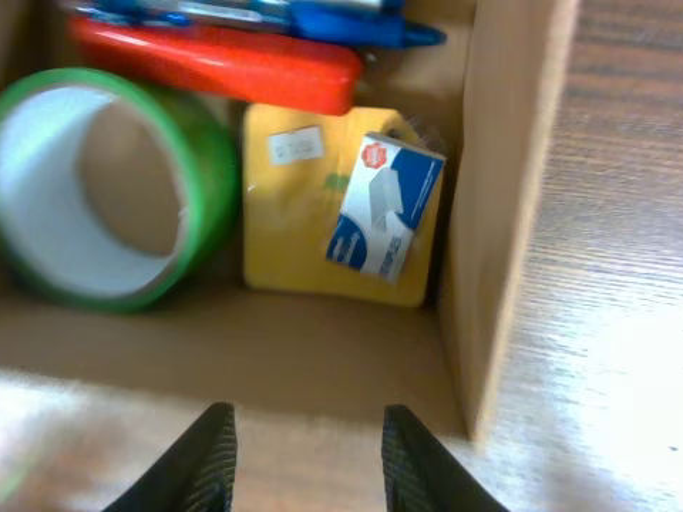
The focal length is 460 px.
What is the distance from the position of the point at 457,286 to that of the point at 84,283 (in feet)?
0.476

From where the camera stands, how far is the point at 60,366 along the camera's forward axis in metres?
0.141

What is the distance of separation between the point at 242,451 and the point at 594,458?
18.4 cm

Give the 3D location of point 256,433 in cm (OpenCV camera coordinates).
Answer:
(-4.8, 9.9, 25.5)

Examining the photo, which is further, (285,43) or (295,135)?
(295,135)

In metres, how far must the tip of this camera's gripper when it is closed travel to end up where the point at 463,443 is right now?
0.049

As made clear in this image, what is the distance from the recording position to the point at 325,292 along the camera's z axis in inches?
8.13

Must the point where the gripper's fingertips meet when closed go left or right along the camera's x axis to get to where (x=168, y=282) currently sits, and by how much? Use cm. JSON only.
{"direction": "left", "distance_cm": 5.8}

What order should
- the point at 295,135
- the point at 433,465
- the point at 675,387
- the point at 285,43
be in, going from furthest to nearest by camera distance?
the point at 675,387
the point at 295,135
the point at 285,43
the point at 433,465

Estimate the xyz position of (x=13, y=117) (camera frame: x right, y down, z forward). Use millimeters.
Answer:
(-119, -50, 158)

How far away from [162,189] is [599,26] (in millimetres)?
191

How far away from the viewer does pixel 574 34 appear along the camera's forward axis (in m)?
0.178

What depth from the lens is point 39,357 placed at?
5.66 inches

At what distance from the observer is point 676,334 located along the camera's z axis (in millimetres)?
212

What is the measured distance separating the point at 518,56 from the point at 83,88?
138mm

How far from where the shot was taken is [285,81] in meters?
0.163

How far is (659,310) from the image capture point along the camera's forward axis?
8.24 inches

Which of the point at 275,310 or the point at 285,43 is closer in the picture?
the point at 285,43

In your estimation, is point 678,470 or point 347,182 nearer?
point 347,182

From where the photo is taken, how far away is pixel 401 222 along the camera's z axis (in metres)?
0.174

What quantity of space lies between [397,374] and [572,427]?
0.435 feet

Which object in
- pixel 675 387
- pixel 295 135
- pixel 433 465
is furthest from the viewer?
pixel 675 387

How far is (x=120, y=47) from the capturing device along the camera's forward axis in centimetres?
15.6

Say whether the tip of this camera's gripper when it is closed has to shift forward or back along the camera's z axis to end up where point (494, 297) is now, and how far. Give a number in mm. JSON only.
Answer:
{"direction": "forward", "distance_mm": 20}

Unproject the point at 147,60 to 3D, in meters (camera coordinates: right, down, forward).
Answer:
(-0.069, -0.070, 0.159)

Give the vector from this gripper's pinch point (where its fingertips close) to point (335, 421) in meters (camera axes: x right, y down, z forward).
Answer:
(0.005, 0.011, 0.033)

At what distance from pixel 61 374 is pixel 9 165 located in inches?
3.57
